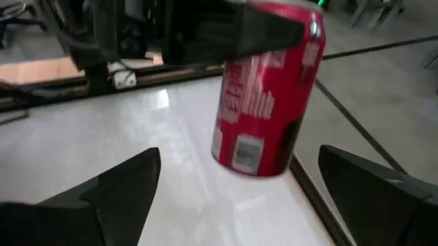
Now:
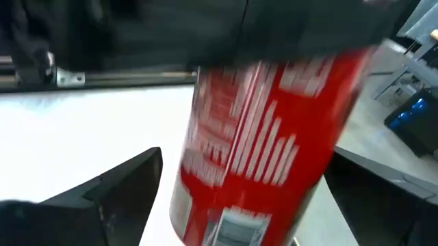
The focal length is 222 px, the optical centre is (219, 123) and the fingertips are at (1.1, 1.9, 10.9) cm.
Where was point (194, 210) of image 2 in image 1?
[223, 139]
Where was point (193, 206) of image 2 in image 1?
[222, 137]
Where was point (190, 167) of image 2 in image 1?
[221, 116]
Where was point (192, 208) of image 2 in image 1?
[222, 138]
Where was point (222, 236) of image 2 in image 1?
[238, 152]
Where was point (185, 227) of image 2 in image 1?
[219, 150]
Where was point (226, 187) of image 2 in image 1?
[239, 123]
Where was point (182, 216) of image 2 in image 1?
[217, 145]
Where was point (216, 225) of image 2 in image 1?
[234, 146]
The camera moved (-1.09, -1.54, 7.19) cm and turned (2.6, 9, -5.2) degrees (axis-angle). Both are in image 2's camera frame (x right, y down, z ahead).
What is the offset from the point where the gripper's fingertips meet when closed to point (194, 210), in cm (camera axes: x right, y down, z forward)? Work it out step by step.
Match in image 1: (223, 139)
Lens distortion: small
With the camera's turn undone = (223, 139) rotated by (-2.6, -9, 5.2) degrees = (186, 148)
Disparity in y = 148 - 210 = -62 px
Pixels from centre = 148 - 123 = 25 px
Depth = (focal length · move down - pixels from centre · move ahead) / disparity = (222 · (-1.54) - 25 · 7.19) / (-62) = (-341.88 - 179.75) / (-62) = -521.63 / (-62) = 8.4 cm
Right of the camera = (x - centre x) · depth / focal length = (194 - 219) · 8.4 / 222 = -0.9 cm
Down from the camera = (y - centre y) · depth / focal length = (210 - 123) · 8.4 / 222 = 3.3 cm
From the fingertips = (right, down, depth) - fingertips = (-0.9, 3.3, 8.4) - (1.1, 1.9, 10.9) = (-2.0, 1.4, -2.5) cm
Is that point where the fingertips would close? maybe
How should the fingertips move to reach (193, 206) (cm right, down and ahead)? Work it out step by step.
Match in image 1: (222, 137)
Lens distortion: small
With the camera's turn undone = (222, 137) rotated by (-2.6, -9, 5.2) degrees = (185, 146)
Disparity in y = 146 - 206 = -60 px
Pixels from centre = 146 - 123 = 23 px
Depth = (focal length · move down - pixels from centre · move ahead) / disparity = (222 · (-1.54) - 23 · 7.19) / (-60) = (-341.88 - 165.37) / (-60) = -507.25 / (-60) = 8.5 cm
Right of the camera = (x - centre x) · depth / focal length = (193 - 219) · 8.5 / 222 = -1.0 cm
Down from the camera = (y - centre y) · depth / focal length = (206 - 123) · 8.5 / 222 = 3.2 cm
From the fingertips = (right, down, depth) - fingertips = (-1.0, 3.2, 8.5) - (1.1, 1.9, 10.9) = (-2.1, 1.3, -2.4) cm
Is that point where the fingertips would close? maybe
